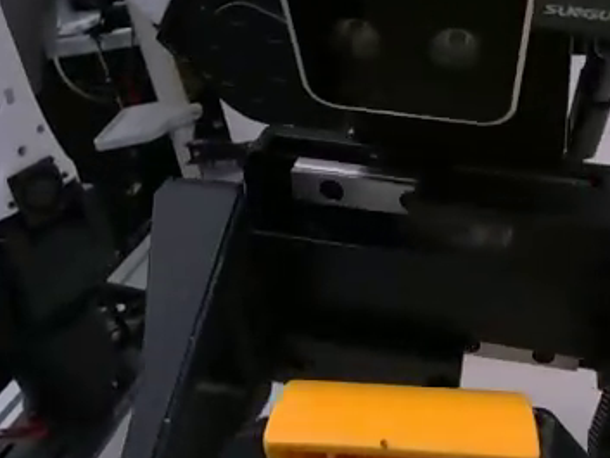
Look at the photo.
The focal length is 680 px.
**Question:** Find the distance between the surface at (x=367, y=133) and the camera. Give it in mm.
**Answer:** Roughly 162mm

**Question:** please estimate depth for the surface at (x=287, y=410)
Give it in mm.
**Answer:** Roughly 84mm

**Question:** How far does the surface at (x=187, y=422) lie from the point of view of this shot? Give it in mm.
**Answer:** Roughly 127mm

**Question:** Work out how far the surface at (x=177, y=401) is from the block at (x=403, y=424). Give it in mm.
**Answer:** Roughly 57mm

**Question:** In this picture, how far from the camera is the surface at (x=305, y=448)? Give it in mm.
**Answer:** Roughly 79mm

